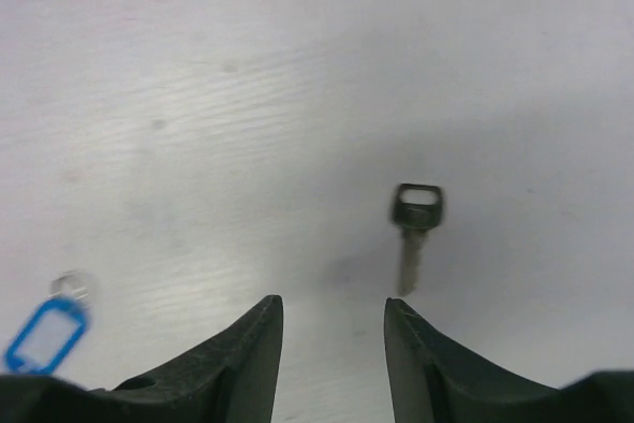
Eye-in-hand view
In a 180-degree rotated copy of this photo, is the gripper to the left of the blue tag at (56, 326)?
yes

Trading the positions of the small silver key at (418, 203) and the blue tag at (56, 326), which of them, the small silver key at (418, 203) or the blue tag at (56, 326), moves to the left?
the small silver key

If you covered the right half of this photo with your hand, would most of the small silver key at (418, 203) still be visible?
no

